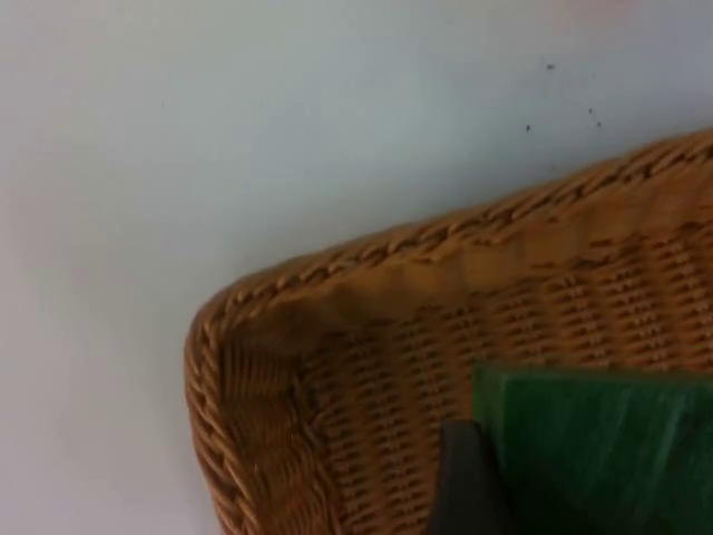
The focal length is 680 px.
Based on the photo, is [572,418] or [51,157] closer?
[572,418]

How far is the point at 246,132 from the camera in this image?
0.324m

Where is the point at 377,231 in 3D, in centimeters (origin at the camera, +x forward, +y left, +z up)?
(31.7, -0.7, 2.3)

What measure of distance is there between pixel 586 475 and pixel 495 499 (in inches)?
0.77

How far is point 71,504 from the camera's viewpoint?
315mm

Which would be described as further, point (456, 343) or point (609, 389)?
point (456, 343)

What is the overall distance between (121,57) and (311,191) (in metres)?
0.112

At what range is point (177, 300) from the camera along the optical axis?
0.319 metres

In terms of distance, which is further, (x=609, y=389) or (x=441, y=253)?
(x=441, y=253)

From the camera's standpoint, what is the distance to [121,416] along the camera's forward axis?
1.039 ft

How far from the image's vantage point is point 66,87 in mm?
330

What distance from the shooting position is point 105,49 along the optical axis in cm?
33.0

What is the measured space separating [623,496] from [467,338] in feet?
0.672

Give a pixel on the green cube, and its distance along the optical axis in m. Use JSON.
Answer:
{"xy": [602, 447], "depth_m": 0.099}

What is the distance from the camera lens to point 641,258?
30.0 cm

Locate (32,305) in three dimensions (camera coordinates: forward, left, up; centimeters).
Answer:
(32.3, 15.4, -1.2)

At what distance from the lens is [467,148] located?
317 millimetres

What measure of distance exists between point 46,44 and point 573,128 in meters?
0.253
